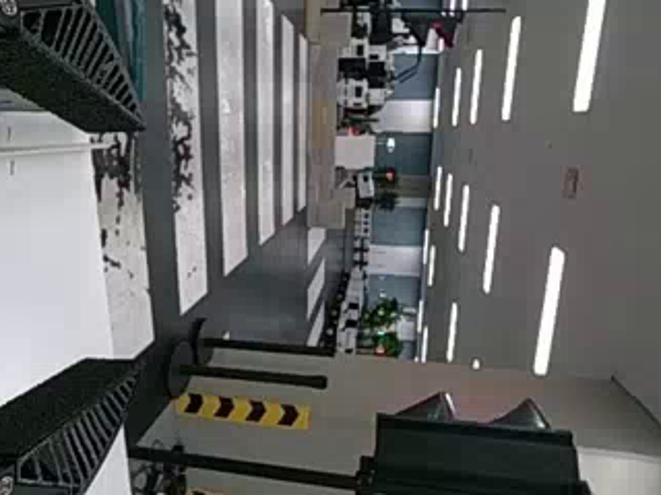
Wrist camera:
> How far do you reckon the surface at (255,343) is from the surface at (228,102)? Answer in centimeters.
171.1 centimeters
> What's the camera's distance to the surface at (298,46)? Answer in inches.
212.7 inches
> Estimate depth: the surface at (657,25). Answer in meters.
2.772 meters
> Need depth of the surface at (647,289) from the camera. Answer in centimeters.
272.2 centimeters
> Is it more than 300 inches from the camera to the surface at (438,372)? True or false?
false
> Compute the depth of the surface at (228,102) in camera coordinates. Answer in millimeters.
3166 millimeters
